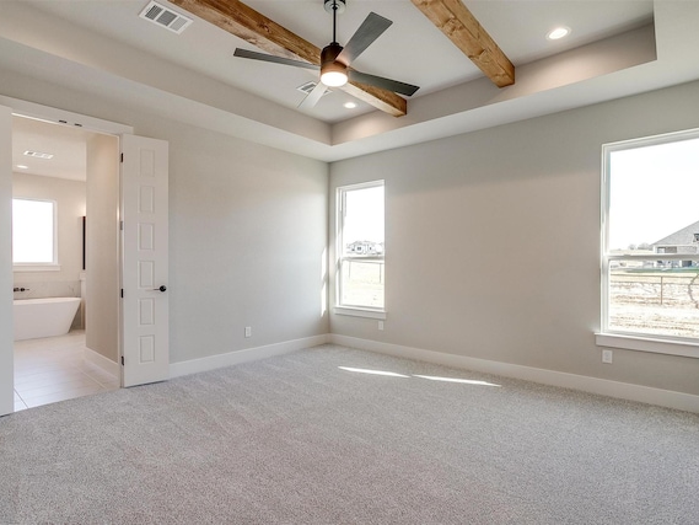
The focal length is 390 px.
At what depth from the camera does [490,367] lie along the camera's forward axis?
442 cm

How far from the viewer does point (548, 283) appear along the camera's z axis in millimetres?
4059

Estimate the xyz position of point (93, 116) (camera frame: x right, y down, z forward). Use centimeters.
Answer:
(-238, -136, 355)

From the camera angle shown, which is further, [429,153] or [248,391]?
[429,153]

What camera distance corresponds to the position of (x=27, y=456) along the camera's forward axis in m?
2.46

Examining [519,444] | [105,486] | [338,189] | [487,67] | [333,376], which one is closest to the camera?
[105,486]

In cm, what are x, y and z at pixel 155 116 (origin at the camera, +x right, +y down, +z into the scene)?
(-204, -153, 401)

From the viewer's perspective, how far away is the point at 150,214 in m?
3.90

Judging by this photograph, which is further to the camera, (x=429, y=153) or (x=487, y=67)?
(x=429, y=153)

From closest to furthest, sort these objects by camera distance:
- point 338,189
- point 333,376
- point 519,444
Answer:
point 519,444 → point 333,376 → point 338,189

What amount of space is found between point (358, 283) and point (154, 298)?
9.27ft

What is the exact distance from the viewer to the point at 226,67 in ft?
11.7

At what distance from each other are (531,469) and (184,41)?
4021 mm

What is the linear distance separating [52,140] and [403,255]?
4.84 m

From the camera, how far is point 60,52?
9.35 feet

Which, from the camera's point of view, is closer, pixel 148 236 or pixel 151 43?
pixel 151 43

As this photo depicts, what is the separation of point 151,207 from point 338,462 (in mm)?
3054

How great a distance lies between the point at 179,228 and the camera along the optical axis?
13.9ft

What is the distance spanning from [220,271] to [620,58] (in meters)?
4.36

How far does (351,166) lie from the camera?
5736 mm

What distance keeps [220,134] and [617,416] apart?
16.0 ft

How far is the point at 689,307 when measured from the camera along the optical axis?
3403 millimetres

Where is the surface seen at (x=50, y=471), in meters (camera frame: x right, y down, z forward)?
(-1.81, 1.26, 2.30)
